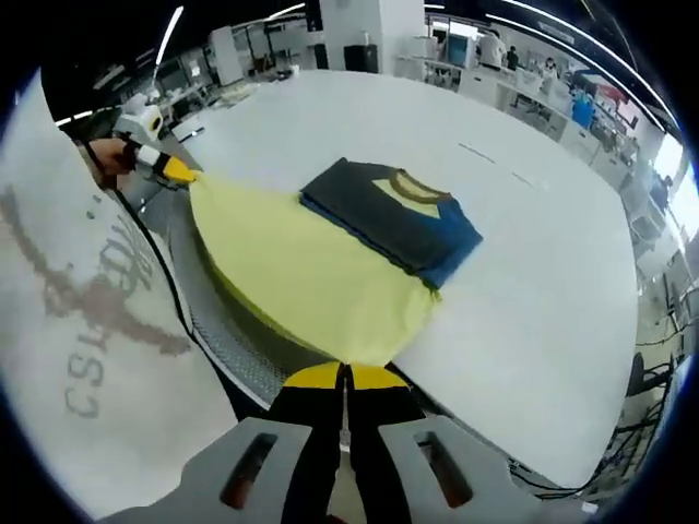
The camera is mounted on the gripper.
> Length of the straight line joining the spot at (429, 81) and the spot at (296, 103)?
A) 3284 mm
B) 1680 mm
A
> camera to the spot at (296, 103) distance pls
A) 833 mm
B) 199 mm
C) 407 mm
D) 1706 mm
A
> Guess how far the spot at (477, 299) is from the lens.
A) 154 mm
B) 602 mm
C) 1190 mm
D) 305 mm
D
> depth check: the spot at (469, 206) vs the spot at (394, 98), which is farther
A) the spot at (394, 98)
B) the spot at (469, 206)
A
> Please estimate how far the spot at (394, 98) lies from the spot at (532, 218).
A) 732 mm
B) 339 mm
A
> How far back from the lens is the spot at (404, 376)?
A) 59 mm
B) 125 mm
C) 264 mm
C
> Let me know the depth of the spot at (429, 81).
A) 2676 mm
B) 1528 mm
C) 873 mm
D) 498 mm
A
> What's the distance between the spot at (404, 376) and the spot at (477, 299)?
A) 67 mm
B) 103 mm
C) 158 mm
C
